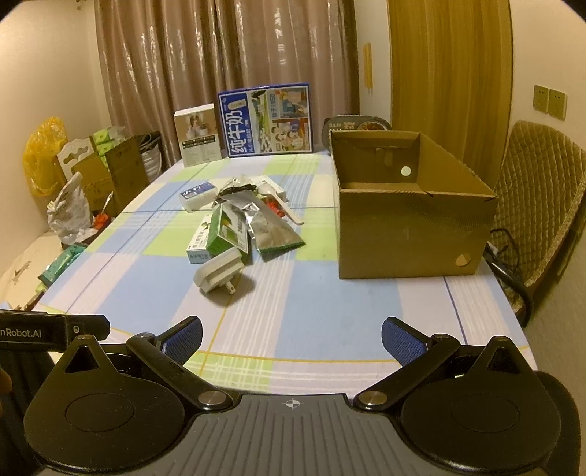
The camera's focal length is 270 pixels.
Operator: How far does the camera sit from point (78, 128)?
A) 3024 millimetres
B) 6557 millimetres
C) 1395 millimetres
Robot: C) 1395 millimetres
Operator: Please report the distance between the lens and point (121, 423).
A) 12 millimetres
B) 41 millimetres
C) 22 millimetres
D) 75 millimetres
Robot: B) 41 millimetres
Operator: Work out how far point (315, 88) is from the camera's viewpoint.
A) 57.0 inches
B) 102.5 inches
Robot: A) 57.0 inches
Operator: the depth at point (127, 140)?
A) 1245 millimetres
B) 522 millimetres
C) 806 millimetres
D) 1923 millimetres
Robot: A) 1245 millimetres
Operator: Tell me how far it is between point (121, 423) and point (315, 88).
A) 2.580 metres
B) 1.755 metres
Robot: B) 1.755 metres
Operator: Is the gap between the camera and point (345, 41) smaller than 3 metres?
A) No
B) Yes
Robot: B) Yes
